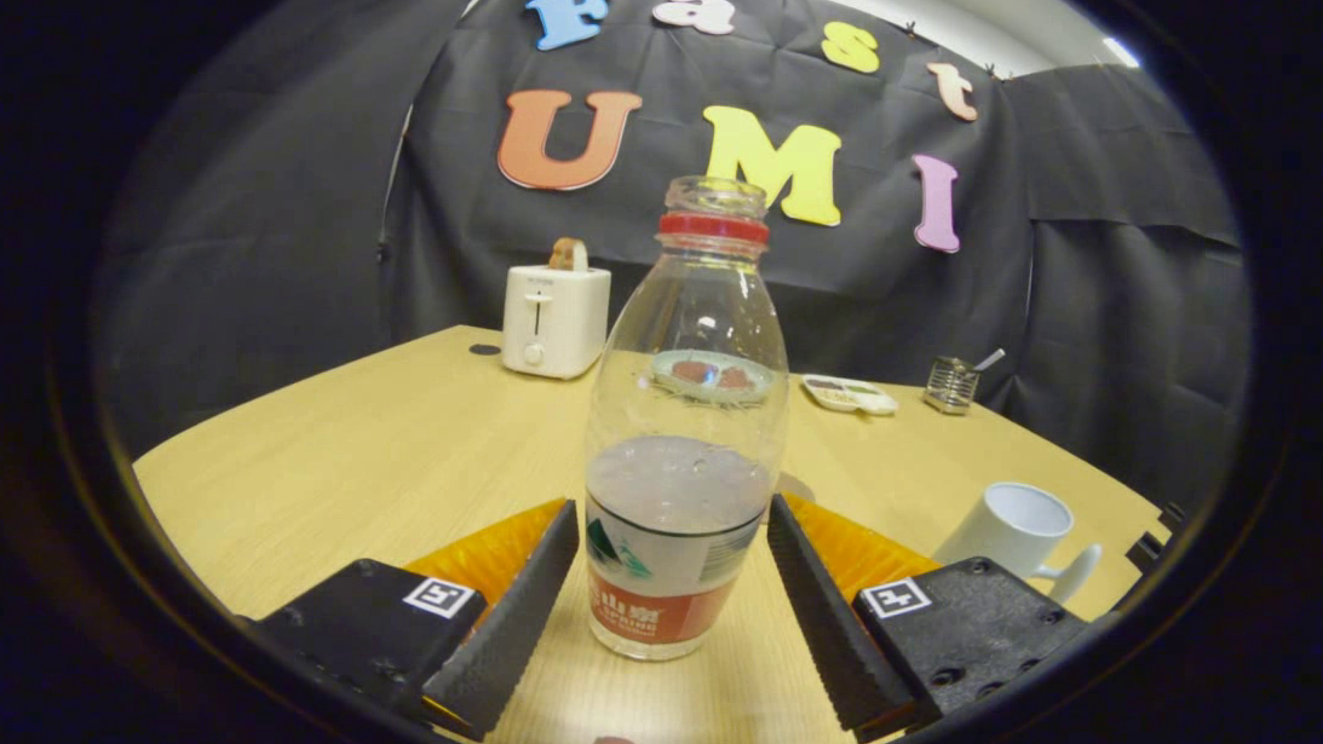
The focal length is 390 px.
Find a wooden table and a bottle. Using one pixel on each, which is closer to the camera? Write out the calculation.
Wooden table: at (372, 456), depth ≈ 25.6 cm
Bottle: at (680, 432), depth ≈ 10.4 cm
Depths: 10.4 < 25.6
Closer to the camera: bottle
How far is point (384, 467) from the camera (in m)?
0.248
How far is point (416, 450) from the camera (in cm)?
29.2
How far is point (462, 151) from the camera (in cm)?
70.8
